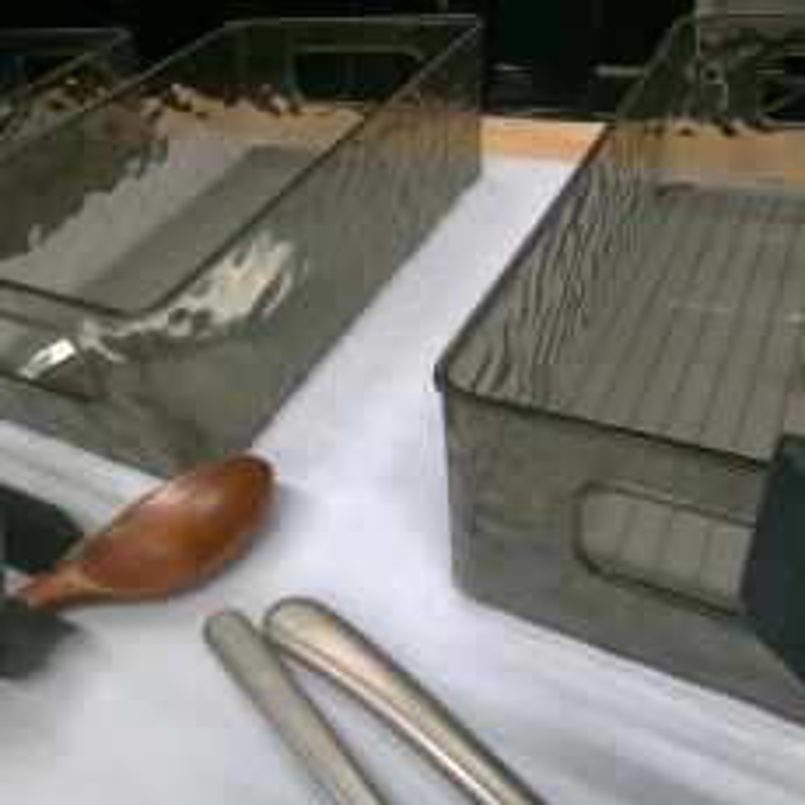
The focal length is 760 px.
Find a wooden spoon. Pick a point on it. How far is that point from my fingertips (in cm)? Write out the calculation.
Where the fingertips would meet: at (352, 463), depth: about 11.2 cm
Wooden spoon: at (176, 533), depth: about 23.3 cm
Forward = object depth - fingertip depth = 23.3 - 11.2 = 12.1 cm
Right of the fingertips: about -4.4 cm
Down from the fingertips: about 2.9 cm
Straight-line distance = sqrt(forward^2 + right^2 + down^2) = sqrt(12.1^2 + (-4.4)^2 + 2.9^2) = 13.2 cm
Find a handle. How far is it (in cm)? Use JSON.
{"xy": [306, 631], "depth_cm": 21.0}
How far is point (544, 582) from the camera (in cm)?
18.9
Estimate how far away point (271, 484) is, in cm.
23.8
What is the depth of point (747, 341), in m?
0.269
